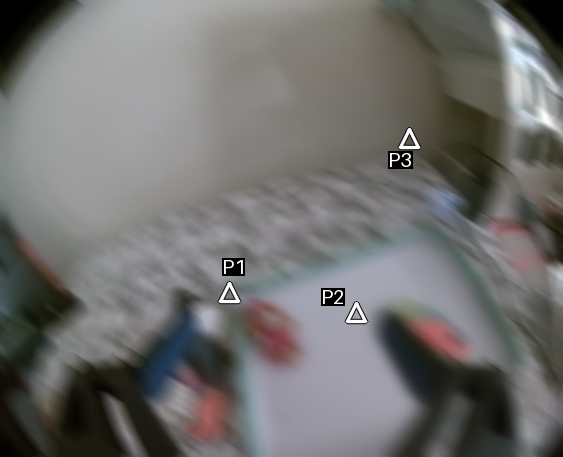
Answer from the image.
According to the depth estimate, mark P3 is 16.8 in from the camera.
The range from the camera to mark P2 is 9.0 in.
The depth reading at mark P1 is 11.9 in.
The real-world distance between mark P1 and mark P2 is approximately 7.0 in.
